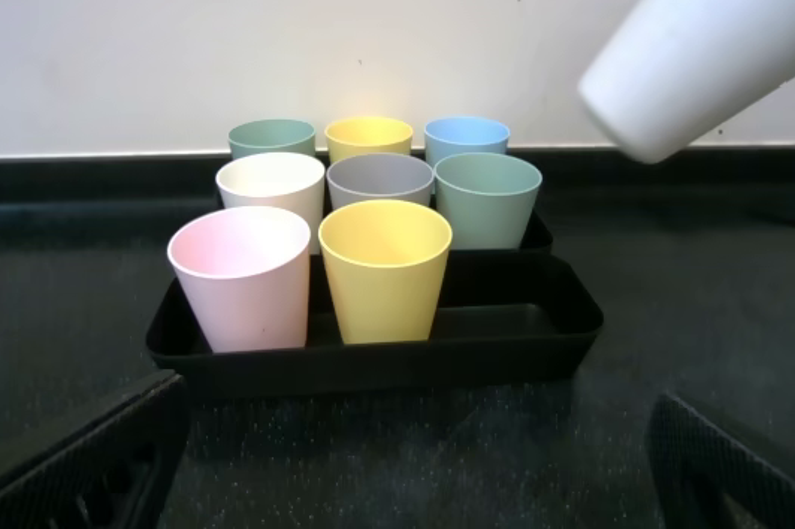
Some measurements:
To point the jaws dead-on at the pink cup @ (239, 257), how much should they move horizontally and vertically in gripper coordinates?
left: 10.8 cm and down: 5.8 cm
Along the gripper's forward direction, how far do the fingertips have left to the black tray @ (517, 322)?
22.7 cm
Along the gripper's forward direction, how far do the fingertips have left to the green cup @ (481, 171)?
31.9 cm
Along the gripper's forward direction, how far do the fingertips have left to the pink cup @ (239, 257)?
19.3 cm
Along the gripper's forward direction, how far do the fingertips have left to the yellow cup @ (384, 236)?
21.4 cm
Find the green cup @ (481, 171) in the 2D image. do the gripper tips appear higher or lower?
lower
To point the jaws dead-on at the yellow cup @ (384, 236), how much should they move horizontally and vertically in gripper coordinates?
left: 1.9 cm and down: 5.1 cm
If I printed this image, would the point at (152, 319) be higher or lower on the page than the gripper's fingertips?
higher
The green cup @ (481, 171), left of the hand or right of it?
right
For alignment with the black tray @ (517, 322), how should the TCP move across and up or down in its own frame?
right: 7.5 cm and down: 12.0 cm
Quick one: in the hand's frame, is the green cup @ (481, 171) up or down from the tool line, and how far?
down: 3.7 cm
